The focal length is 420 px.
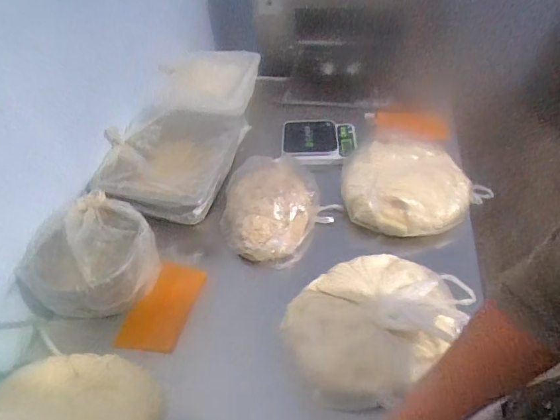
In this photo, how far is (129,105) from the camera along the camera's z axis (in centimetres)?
117.3

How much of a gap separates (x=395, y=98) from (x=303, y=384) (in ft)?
2.985

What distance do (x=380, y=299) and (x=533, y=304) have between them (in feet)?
0.864

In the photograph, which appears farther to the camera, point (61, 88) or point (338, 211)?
point (61, 88)

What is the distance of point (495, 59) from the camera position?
104.5 cm

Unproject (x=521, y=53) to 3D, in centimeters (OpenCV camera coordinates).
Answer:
(60.1, -38.9, 104.2)

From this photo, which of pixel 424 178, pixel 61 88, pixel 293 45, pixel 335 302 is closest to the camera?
pixel 335 302

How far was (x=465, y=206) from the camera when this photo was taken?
34.38 inches

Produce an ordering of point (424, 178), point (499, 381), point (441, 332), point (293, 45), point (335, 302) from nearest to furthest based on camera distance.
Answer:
point (499, 381), point (441, 332), point (335, 302), point (424, 178), point (293, 45)

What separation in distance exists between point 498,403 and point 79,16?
1.265 meters

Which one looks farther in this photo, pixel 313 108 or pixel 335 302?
pixel 313 108

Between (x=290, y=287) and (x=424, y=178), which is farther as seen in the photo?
(x=424, y=178)

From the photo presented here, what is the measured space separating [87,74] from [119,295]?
0.738 metres

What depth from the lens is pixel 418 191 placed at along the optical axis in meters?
0.861

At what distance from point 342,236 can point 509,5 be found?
0.618 meters

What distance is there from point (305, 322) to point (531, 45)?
2.937 feet

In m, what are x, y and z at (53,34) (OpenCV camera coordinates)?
(-0.618, -0.478, 1.147)

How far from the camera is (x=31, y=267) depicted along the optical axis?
0.729 meters

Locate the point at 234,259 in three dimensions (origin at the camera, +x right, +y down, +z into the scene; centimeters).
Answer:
(-9.1, 9.8, 83.6)

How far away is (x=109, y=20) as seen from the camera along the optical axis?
48.51 inches

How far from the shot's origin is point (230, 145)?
1063 mm

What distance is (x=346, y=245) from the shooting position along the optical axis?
880 millimetres

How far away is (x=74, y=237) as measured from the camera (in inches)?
28.85
